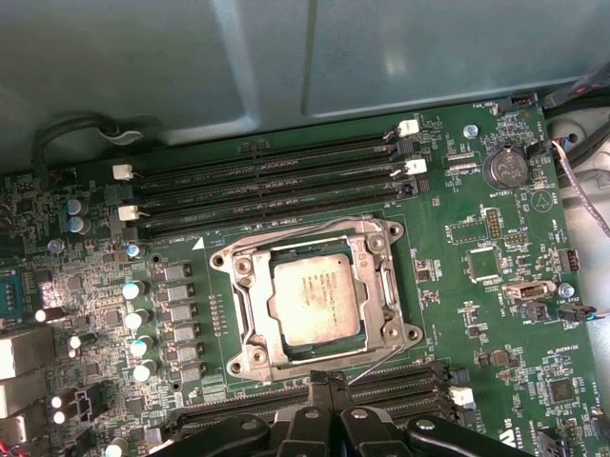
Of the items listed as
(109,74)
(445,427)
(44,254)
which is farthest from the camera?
(44,254)

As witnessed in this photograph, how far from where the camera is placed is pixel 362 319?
19.2 centimetres

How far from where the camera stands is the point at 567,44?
16.1cm

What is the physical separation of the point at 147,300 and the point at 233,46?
0.133m

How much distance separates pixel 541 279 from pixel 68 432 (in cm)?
26.1

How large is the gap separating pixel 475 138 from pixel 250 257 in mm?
139

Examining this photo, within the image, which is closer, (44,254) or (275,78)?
(275,78)

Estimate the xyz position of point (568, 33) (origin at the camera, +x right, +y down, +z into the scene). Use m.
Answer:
(0.107, -0.081, 0.152)

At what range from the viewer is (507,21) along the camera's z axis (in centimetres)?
13.4

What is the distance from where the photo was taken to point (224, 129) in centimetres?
19.8

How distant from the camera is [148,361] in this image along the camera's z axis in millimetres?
191

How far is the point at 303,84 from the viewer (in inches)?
6.17

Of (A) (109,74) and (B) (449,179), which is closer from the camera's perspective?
(A) (109,74)

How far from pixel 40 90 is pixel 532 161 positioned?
9.20 inches

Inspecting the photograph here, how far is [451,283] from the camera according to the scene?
201 millimetres

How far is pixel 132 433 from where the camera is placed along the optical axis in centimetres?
19.1

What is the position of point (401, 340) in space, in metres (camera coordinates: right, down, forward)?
(0.050, 0.055, 0.193)
